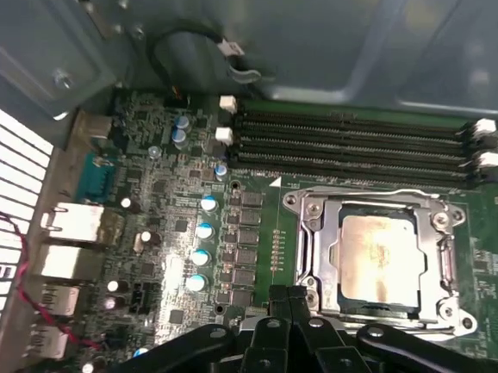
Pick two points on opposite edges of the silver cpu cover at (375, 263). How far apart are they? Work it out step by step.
Real span: about 8.2 cm
Edge pixels: (296, 261), (454, 266)
Span in the image = sqrt((454 - 296)^2 + (266 - 261)^2) = 158 px
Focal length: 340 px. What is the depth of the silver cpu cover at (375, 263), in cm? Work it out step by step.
Depth = focal length * real span / span in the image = 340 * 8.2 / 158 = 17.6 cm
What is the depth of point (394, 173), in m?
0.20
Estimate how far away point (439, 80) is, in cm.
18.2
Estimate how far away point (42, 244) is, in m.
0.15
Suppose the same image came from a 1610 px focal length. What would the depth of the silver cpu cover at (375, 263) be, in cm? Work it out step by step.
Depth = focal length * real span / span in the image = 1610 * 8.2 / 158 = 83.6 cm
